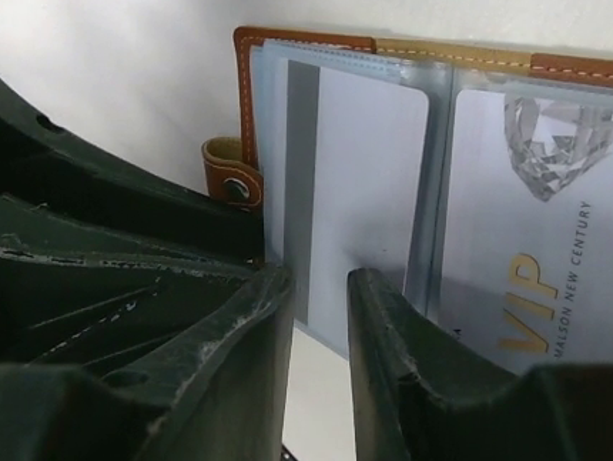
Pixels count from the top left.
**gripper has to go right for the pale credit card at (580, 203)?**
yes

